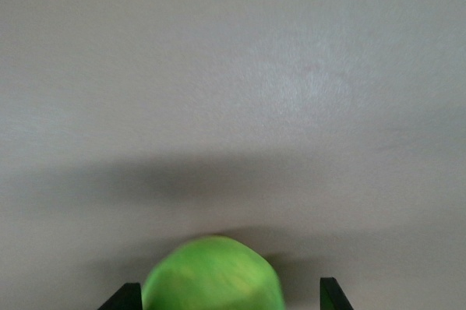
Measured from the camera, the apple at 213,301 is 136 mm away.
